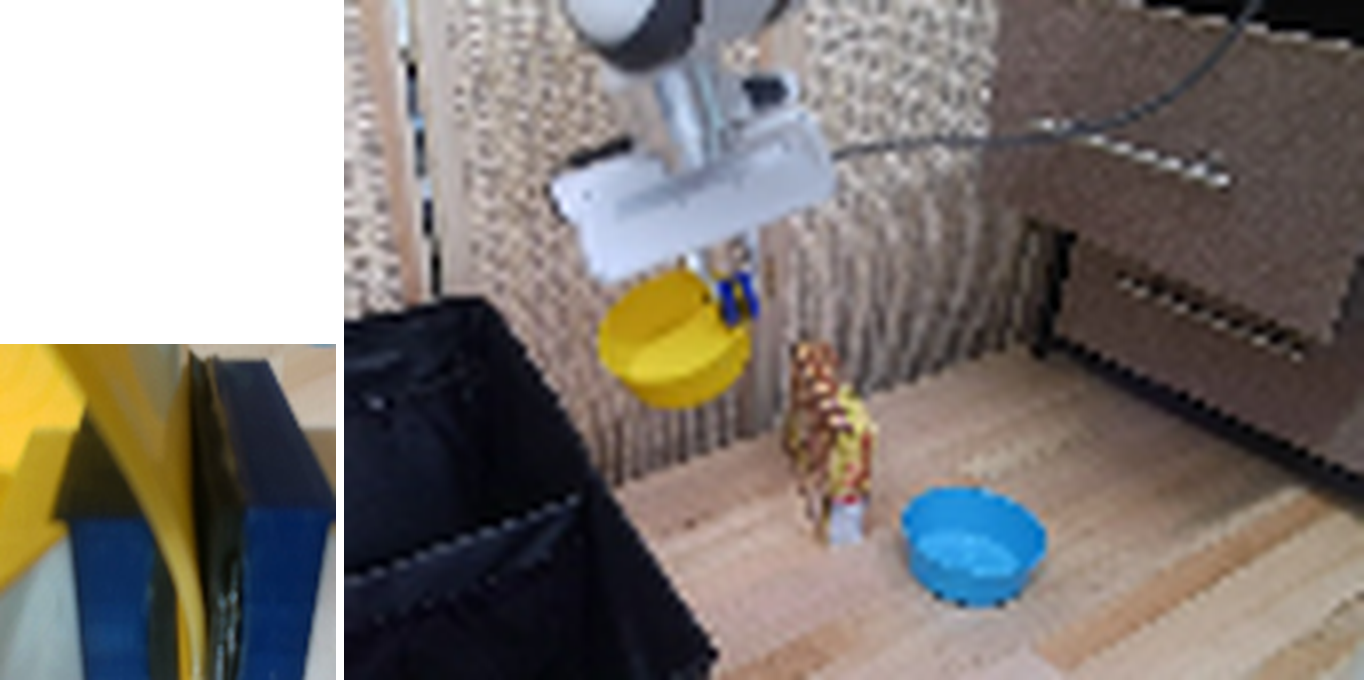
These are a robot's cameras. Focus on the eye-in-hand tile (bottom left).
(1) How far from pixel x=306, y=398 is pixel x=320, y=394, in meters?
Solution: ~0.014 m
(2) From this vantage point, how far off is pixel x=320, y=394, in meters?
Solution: ~0.420 m
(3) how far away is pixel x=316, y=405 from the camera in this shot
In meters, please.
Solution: ~0.426 m
